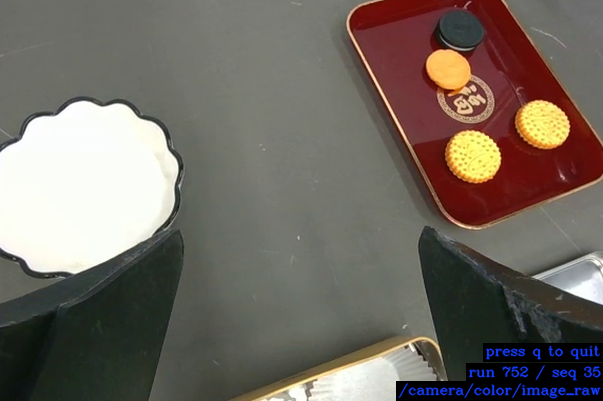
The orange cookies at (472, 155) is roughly forty-nine millimetres across.
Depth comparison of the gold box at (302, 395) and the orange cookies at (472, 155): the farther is the orange cookies.
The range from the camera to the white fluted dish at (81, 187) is three hundred twenty millimetres.
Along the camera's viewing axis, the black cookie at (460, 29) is four hundred one millimetres out.
